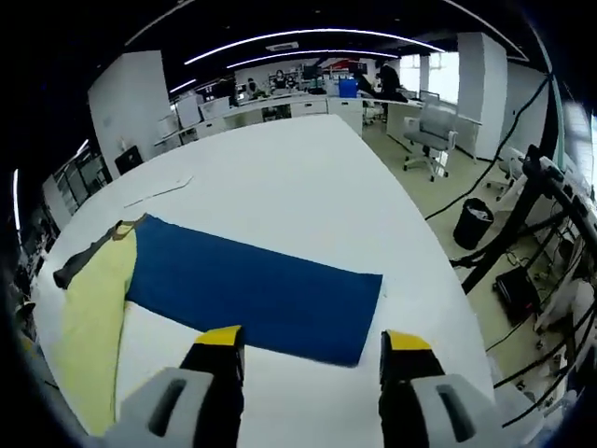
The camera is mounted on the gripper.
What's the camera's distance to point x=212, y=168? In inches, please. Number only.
17.7

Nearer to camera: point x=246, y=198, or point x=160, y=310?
point x=160, y=310

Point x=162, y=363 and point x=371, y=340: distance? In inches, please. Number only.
7.6

